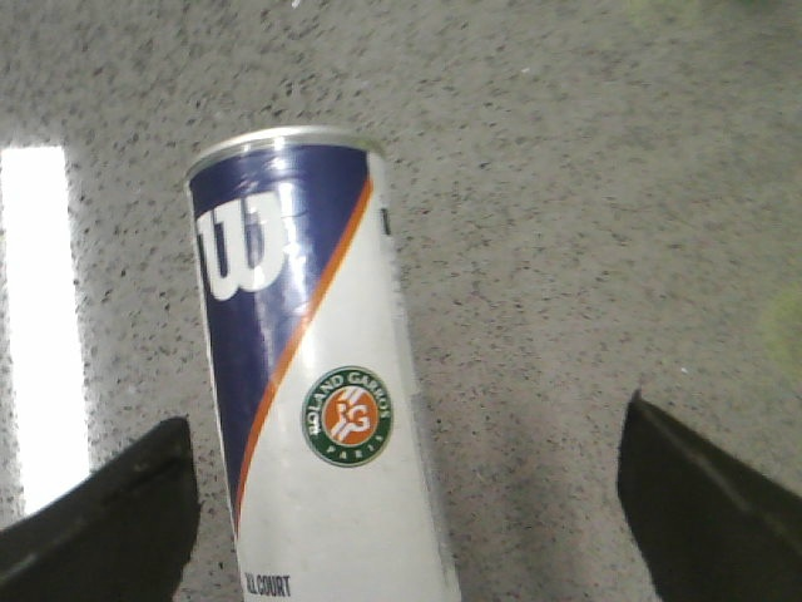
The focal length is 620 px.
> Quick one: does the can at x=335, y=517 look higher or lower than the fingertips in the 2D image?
Lower.
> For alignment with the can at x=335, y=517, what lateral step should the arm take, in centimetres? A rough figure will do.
Left: 2 cm.
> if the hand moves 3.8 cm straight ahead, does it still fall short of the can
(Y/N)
Y.
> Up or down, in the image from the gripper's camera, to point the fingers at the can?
Down.
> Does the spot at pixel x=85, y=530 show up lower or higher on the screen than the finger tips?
Lower.
